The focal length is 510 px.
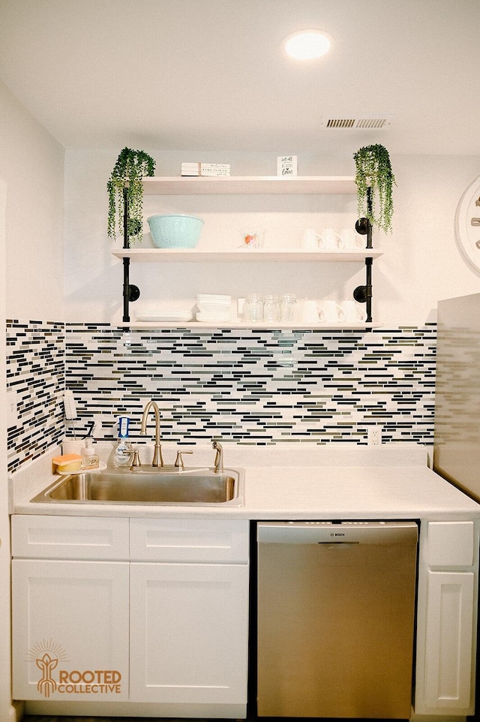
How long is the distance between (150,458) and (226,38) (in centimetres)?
181

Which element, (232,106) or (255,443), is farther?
(255,443)

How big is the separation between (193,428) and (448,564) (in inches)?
50.8

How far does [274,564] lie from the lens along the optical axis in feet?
6.31

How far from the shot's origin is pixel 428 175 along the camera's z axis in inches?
100

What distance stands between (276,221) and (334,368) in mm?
794

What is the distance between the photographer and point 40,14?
58.7 inches

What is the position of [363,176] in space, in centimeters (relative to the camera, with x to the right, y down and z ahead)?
(56, -83, 229)

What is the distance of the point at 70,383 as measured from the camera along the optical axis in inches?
101

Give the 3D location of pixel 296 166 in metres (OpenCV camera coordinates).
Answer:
(0.26, -0.88, 2.29)

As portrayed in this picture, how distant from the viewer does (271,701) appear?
196 cm

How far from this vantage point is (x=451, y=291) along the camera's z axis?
101 inches

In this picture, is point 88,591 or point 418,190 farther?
point 418,190

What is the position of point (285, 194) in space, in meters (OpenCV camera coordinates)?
(0.23, -0.84, 2.55)

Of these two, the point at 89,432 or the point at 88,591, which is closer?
the point at 88,591

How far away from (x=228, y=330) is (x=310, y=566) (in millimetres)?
1170

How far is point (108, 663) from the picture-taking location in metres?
1.96

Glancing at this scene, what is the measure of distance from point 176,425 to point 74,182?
132 cm

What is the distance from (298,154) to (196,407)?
4.50 feet

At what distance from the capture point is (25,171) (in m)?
2.11

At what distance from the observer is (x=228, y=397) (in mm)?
2568
